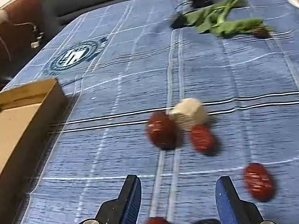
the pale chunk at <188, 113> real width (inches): 1.2
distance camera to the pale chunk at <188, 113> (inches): 8.5
